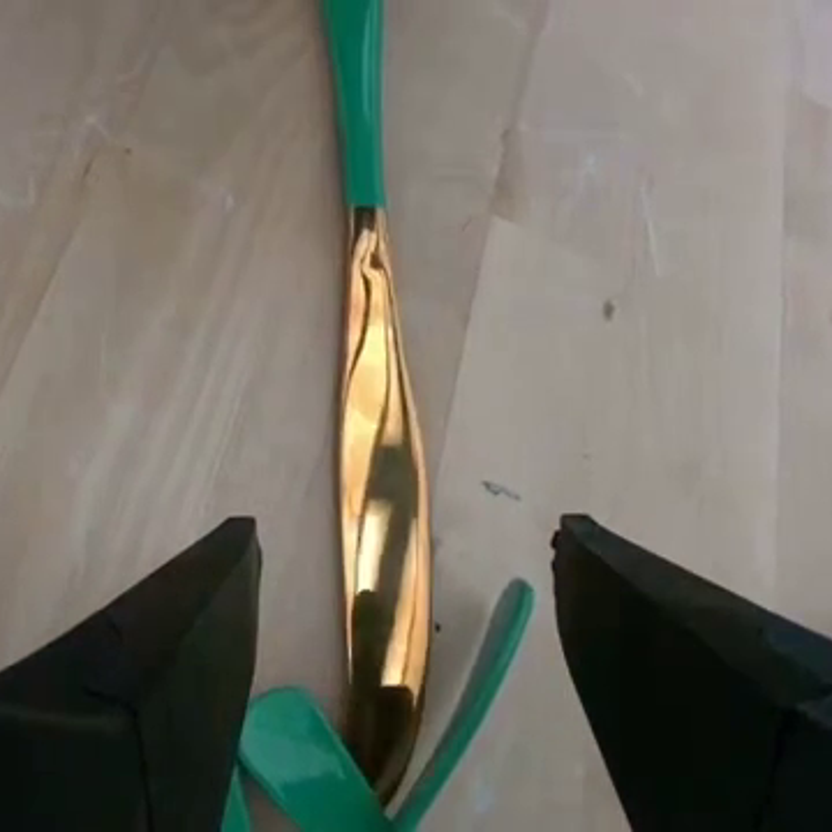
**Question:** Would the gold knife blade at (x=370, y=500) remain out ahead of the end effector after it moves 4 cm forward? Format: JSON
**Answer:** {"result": true}

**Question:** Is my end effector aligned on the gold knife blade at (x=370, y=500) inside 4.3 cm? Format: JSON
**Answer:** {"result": true}

